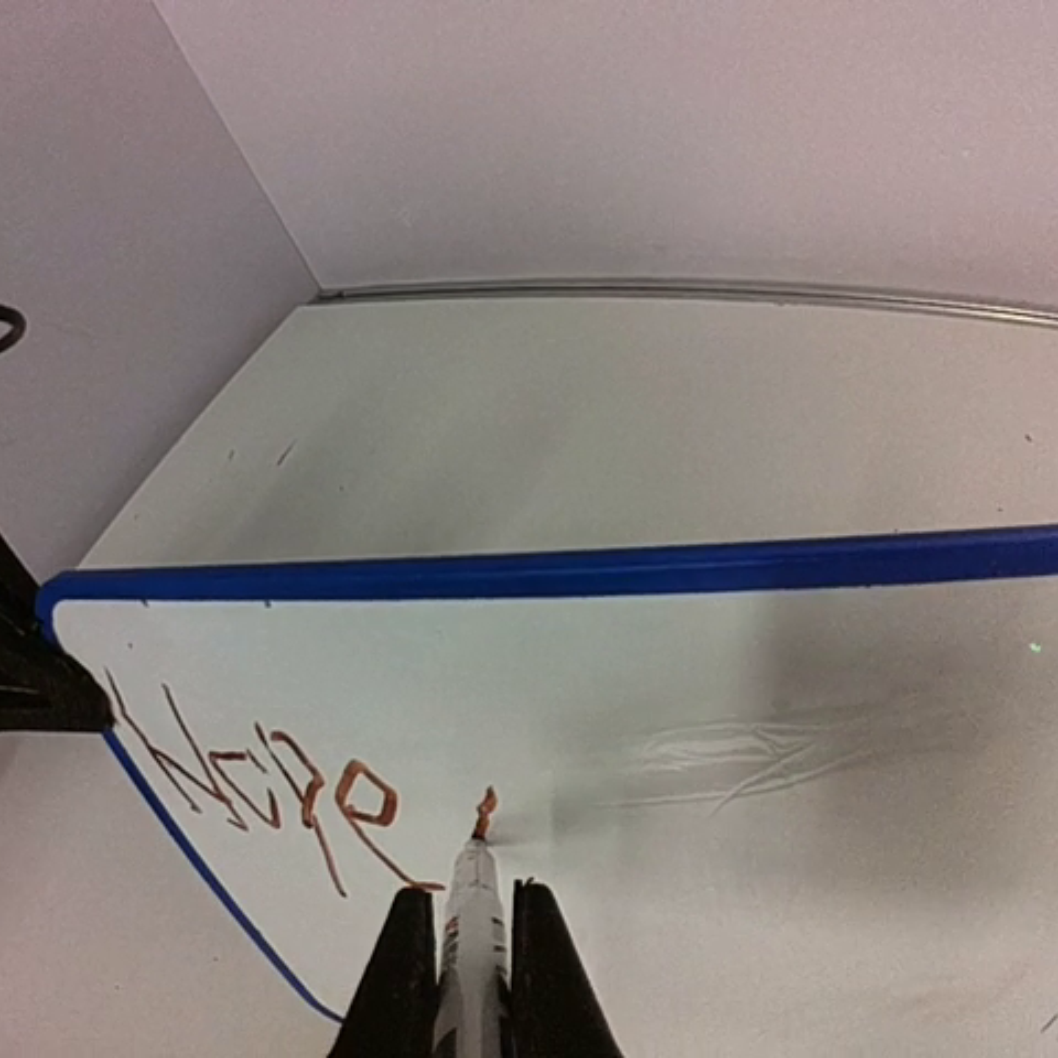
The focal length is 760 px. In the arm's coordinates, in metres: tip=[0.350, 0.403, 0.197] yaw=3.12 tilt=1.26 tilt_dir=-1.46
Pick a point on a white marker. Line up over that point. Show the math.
White marker: pixel (474, 937)
Spot straight below the gripper: (639, 1002)
Error right in the image ≈ 0.001 m
Error up in the image ≈ -0.007 m (measured in the arm's xy plane; from this camera angle, the point appears above the landing spot)
Image right, in the arm's axes = (cos(yaw), sin(yaw)) = (cos(3.12), sin(3.12)) = (-1.000, 0.022)
Image up, in the arm's axes = (-sin(yaw), cos(yaw)) = (-0.022, -1.000)
Move = error right × image right + error up × image up = 0.001 × (-1.000, 0.022) + (-0.007) × (-0.022, -1.000) = (-0.001, 0.007) m
Goal = tip + move = (0.350, 0.403) + (-0.001, 0.007) = (0.349, 0.410) m
Length of the move = √((-0.001)² + 0.007²) = 0.007 m
Lined up already (within 0.02 m)? 0.007 < 0.02, so yes
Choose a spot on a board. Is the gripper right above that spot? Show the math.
Board: pixel (825, 730)
Spot straight below the gripper: (639, 1002)
Error right in the image ≈ 0.049 m
Error up in the image ≈ 0.025 m
Image right, in the arm's axes = (cos(yaw), sin(yaw)) = (cos(3.12), sin(3.12)) = (-1.000, 0.022)
Image up, in the arm's axes = (-sin(yaw), cos(yaw)) = (-0.022, -1.000)
Move = error right × image right + error up × image up = 0.049 × (-1.000, 0.022) + 0.025 × (-0.022, -1.000) = (-0.050, -0.024) m
Goal = tip + move = (0.350, 0.403) + (-0.050, -0.024) = (0.300, 0.379) m
Length of the move = √((-0.050)² + (-0.024)²) = 0.055 m
Lined up (within 0.02 m)? 0.055 ≥ 0.02, so no
